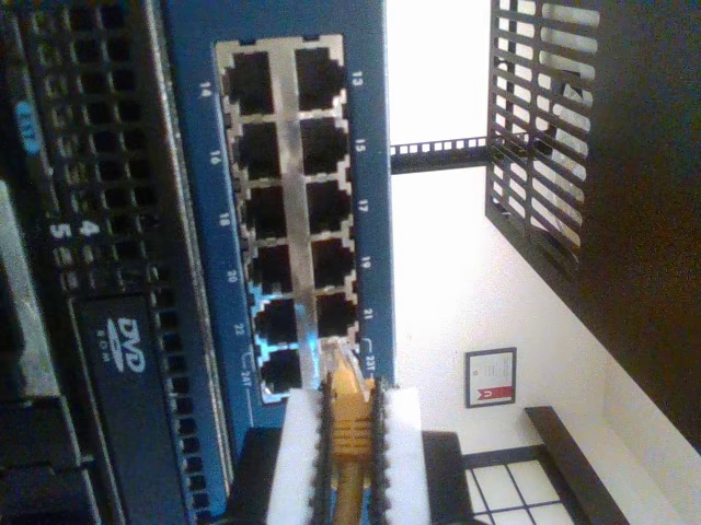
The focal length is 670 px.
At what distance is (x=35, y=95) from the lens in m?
0.122

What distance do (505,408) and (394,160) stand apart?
167.21 inches

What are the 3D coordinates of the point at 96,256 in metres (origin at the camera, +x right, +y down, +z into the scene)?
(-0.053, -0.001, 0.137)

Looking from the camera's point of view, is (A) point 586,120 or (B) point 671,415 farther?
(A) point 586,120

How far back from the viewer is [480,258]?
4235 mm

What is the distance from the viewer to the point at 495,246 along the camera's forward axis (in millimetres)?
4195

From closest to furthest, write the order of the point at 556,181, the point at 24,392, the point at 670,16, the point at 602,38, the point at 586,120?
1. the point at 24,392
2. the point at 670,16
3. the point at 602,38
4. the point at 586,120
5. the point at 556,181

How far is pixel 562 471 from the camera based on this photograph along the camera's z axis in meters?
4.412

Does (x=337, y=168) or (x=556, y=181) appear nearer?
(x=337, y=168)

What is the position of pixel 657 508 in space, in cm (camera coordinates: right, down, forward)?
(176.7, 146.9, 396.9)

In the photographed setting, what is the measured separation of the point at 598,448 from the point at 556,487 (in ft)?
1.372

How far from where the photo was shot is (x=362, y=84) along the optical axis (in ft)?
0.462

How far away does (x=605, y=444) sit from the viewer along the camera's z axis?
15.031 feet

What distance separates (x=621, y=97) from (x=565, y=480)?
4.467 metres

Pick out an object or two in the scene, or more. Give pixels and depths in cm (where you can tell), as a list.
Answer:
- DVD drive (122, 362): 14.7 cm
- yellow-orange cable (348, 428)
- blue switch (192, 131): 13.9 cm

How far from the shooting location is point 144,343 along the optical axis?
0.146 metres

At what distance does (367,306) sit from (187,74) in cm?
6.7

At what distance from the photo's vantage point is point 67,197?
0.131 meters
